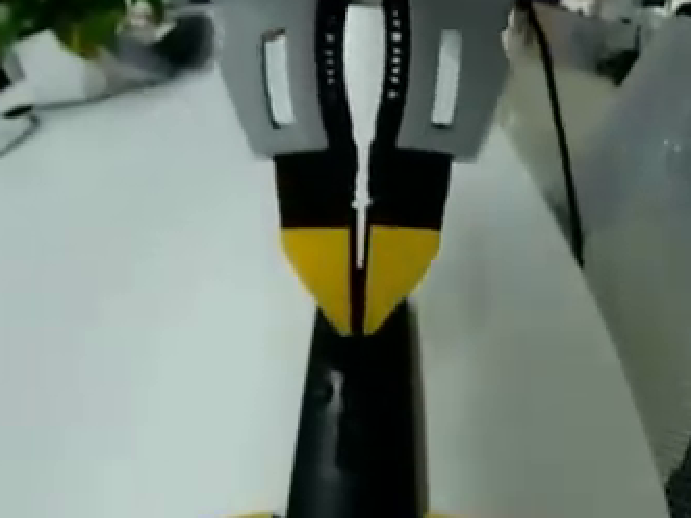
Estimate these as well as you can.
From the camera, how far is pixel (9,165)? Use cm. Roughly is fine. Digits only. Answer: 38
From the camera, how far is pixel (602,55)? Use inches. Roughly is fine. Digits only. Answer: 150
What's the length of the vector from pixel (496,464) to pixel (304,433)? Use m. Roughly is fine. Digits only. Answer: 0.07
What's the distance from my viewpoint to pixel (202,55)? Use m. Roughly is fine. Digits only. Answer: 0.62
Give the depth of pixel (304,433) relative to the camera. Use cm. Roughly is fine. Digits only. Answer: 13
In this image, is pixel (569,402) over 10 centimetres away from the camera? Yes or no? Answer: yes
